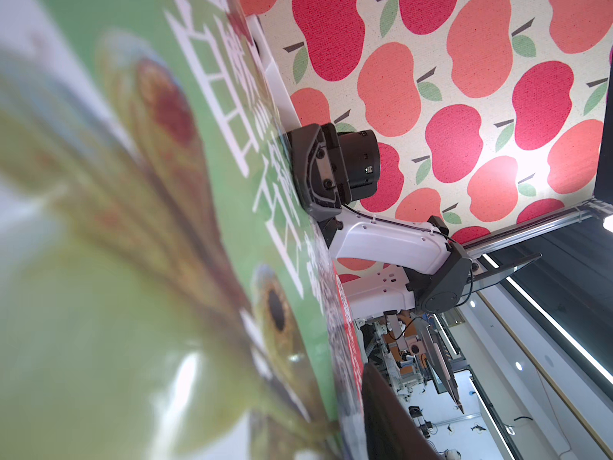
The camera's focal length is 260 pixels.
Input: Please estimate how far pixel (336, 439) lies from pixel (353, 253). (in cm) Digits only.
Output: 29.5
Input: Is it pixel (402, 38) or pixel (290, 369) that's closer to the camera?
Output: pixel (290, 369)
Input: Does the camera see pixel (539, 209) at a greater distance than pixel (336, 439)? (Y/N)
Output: Y.
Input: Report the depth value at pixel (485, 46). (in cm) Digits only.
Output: 54.2
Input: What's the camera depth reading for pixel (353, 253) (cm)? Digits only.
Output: 35.0
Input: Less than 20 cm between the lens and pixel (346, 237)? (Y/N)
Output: N.
